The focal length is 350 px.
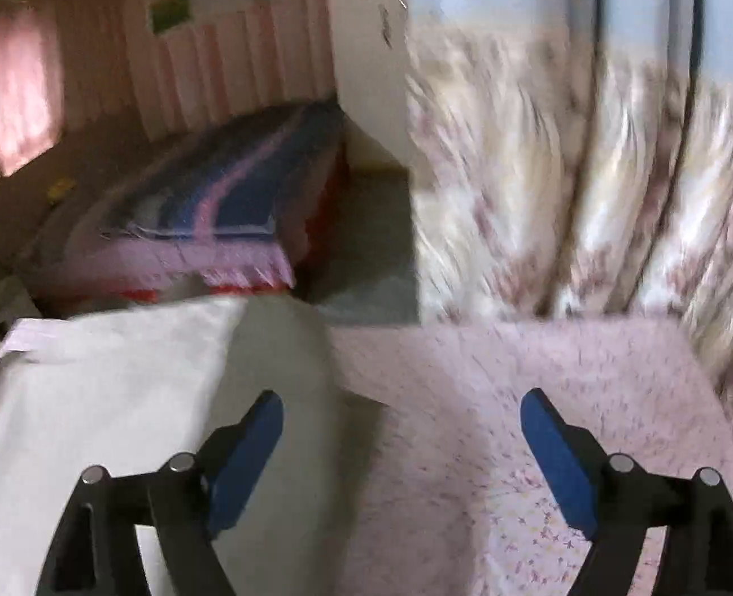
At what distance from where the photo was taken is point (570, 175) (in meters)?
0.21

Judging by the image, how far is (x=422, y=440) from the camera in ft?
0.73

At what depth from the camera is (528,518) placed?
0.17 meters

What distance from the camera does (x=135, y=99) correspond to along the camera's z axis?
2.61m

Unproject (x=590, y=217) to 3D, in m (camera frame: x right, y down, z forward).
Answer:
(0.183, -0.068, 0.240)

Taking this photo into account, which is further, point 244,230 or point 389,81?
point 389,81

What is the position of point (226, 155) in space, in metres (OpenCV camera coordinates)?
(-0.750, -0.740, 1.623)

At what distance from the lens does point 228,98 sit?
106.73 inches

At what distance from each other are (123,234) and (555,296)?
1476 mm

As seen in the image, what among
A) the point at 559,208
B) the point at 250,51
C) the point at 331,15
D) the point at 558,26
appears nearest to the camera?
the point at 558,26

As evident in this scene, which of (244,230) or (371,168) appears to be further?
(371,168)

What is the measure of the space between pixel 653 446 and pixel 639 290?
191mm

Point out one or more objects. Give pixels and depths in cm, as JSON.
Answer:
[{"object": "sheet", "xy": [512, 377], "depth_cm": 24.9}]

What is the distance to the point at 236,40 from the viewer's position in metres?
2.28

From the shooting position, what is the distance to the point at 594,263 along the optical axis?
0.26 meters

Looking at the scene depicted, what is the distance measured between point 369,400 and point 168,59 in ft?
12.09

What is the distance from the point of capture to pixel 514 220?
10.09 inches

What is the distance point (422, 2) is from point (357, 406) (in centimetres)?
32.8
